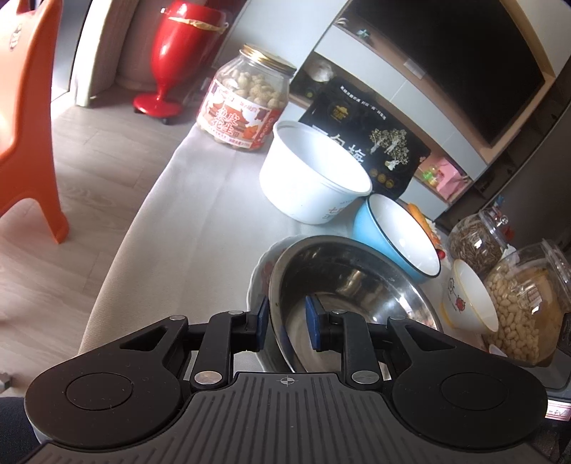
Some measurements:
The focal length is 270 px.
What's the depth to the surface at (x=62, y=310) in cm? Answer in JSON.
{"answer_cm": 41.3}
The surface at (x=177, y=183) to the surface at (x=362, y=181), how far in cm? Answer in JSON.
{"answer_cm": 23.9}
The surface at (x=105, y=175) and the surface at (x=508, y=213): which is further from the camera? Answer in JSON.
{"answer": "surface at (x=508, y=213)"}
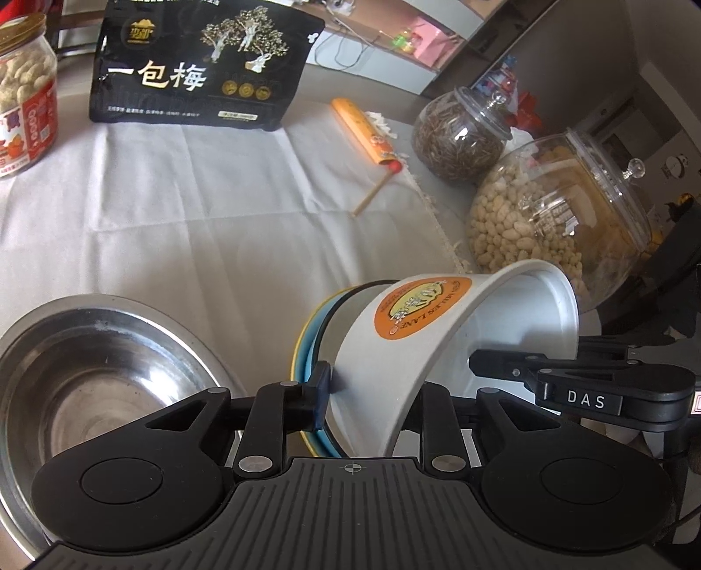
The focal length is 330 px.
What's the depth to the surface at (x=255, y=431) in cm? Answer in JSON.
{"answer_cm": 7.2}
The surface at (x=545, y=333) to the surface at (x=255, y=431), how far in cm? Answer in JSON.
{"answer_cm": 16.7}
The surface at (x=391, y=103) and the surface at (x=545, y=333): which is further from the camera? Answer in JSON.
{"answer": "surface at (x=391, y=103)"}
